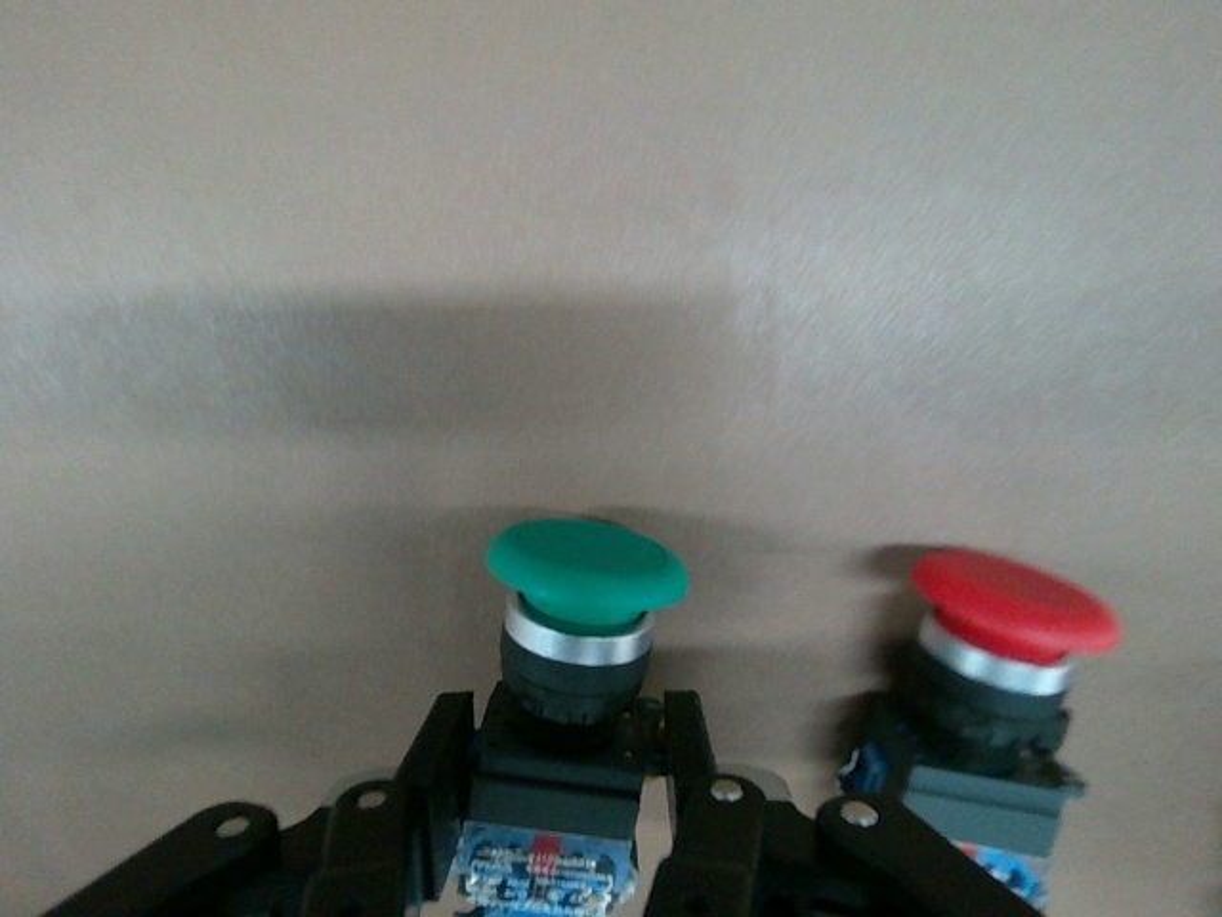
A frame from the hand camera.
Work out how long the green-capped button seen at (592,574) is. Use mm. A rough figure will do. Number only.
=> 35
Give me the direct distance from the green-capped button seen at (592,574) to the red-capped button seen at (1003,606). Use mm. A rough figure will do. Number only.
=> 79
Depth of the green-capped button seen at (592,574) from the viewer? Use mm. A rough figure will do. Number only.
=> 130
